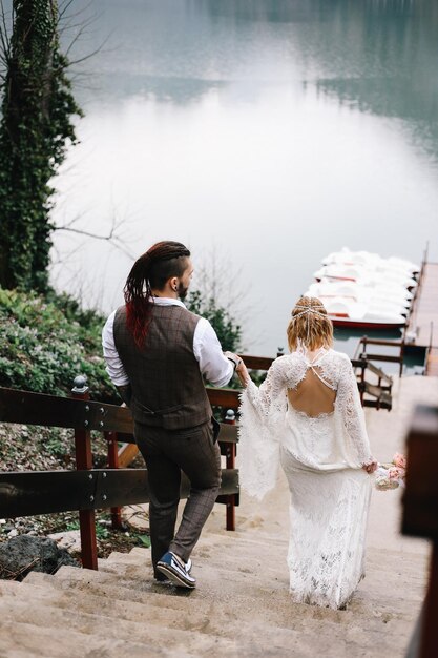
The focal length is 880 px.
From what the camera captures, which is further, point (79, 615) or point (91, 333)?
point (91, 333)

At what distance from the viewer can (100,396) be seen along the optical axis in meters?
8.28

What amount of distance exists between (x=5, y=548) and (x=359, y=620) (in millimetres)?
1417

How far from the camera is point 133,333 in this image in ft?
10.3

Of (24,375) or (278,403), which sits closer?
(278,403)

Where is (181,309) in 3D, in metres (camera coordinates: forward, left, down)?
(3.12, 0.13, -0.07)

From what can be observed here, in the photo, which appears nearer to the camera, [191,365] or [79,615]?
[79,615]

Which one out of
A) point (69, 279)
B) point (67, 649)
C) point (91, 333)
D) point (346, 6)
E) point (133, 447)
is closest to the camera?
point (67, 649)

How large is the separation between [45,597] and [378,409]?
842cm

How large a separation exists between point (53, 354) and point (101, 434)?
2.84 ft

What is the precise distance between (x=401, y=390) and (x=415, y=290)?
45.7 feet

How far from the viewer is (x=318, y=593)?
3670 mm

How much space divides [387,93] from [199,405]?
45.2 m

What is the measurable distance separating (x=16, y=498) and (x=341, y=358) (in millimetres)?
1421

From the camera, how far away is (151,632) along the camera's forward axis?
253 centimetres

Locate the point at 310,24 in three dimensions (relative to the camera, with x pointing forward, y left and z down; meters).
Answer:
(57.50, -5.96, -19.84)

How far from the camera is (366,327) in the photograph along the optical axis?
24.1 m

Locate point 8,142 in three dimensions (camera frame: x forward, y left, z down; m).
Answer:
(13.59, 3.24, -2.87)

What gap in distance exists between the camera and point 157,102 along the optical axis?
4256 cm

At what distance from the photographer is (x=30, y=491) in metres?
3.04

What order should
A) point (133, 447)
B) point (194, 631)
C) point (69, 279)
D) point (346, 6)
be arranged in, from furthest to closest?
1. point (346, 6)
2. point (69, 279)
3. point (133, 447)
4. point (194, 631)

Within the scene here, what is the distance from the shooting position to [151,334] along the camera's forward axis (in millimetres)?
3109

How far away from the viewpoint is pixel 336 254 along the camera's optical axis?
28625mm
